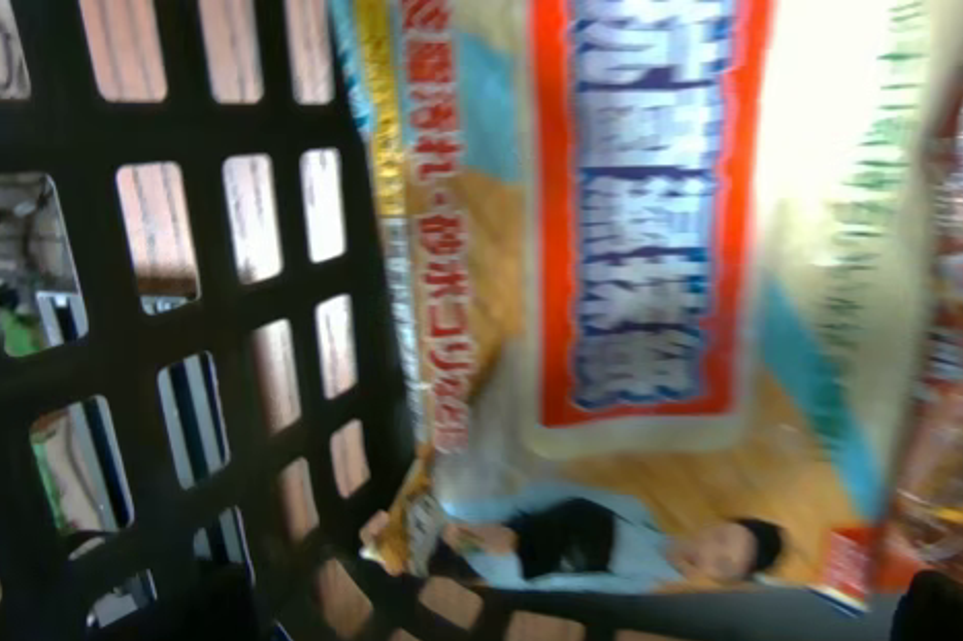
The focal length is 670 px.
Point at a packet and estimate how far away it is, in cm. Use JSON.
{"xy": [652, 205], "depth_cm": 12.4}
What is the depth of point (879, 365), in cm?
13.8
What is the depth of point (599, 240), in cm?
12.4
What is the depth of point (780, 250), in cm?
12.8
